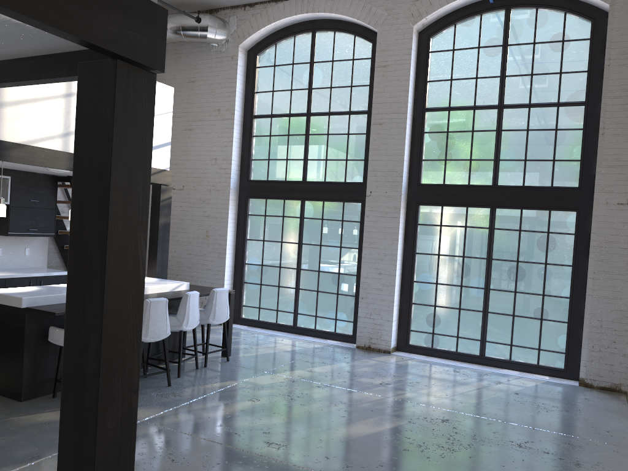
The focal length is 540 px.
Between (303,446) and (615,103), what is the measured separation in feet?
18.2

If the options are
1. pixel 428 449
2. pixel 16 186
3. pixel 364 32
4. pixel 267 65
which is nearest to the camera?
pixel 428 449

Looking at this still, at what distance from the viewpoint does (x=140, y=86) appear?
1616 mm

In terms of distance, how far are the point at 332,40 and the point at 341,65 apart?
448mm

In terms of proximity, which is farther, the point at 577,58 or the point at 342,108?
the point at 342,108

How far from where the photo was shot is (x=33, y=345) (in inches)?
197

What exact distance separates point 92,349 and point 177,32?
853 centimetres

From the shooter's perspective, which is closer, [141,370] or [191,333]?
[141,370]

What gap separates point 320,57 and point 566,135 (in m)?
3.96

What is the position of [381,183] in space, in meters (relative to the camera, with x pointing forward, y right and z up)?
(8.01, 0.99, 0.90)

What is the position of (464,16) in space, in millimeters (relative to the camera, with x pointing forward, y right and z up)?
(7723, 2138, 3233)

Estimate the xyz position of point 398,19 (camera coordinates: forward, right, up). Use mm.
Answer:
(7899, 1225, 3262)

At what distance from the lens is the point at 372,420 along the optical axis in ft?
16.6

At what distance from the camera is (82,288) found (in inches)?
62.6

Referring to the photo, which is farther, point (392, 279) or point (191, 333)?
point (191, 333)

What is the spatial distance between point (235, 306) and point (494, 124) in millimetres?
5133

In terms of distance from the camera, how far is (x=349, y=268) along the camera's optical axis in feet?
28.2

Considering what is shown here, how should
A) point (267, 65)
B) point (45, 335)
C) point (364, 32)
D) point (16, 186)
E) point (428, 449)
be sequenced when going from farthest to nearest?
point (267, 65), point (364, 32), point (16, 186), point (45, 335), point (428, 449)

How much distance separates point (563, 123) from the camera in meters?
7.20

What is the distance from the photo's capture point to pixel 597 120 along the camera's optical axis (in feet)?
22.8

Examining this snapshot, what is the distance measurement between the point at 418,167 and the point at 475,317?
2311 millimetres

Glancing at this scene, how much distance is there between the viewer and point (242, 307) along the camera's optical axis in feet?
31.0

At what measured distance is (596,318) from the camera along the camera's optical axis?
6.73 metres
